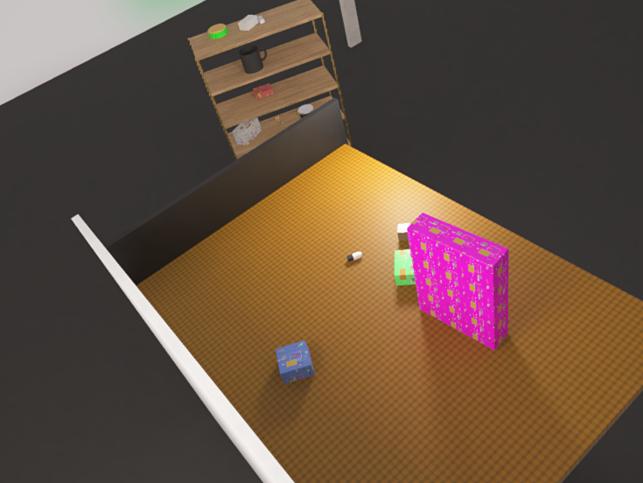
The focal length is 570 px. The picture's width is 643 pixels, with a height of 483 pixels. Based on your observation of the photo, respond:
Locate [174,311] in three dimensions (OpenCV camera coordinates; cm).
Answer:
(-40.2, 19.3, 156.7)

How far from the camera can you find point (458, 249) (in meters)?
1.124

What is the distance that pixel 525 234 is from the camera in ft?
8.304

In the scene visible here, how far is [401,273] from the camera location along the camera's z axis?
1.432 meters

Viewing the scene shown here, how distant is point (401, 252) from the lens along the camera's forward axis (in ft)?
4.862

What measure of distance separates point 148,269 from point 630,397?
1.265m

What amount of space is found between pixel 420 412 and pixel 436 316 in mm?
245

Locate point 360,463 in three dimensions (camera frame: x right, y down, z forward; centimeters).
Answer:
(8.0, 44.8, 115.6)

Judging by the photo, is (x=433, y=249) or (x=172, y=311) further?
(x=172, y=311)

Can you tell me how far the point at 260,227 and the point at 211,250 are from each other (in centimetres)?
16.2

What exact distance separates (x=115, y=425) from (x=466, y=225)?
1632mm

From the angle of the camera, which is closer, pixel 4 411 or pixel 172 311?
pixel 172 311

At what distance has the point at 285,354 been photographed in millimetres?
1331

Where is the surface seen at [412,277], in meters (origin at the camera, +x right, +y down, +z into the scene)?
(0.228, 0.091, 1.431)

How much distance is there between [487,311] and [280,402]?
0.502 metres

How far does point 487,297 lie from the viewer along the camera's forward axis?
115.4 centimetres

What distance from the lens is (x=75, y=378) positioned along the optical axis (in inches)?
99.22

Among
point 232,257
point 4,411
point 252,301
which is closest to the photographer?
point 252,301

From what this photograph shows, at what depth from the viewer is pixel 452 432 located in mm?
1158

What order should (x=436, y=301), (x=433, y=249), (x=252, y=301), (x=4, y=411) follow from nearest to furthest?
(x=433, y=249), (x=436, y=301), (x=252, y=301), (x=4, y=411)

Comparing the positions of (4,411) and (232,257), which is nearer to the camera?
(232,257)

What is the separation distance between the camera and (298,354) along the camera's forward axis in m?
1.323

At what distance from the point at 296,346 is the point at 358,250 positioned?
1.178ft
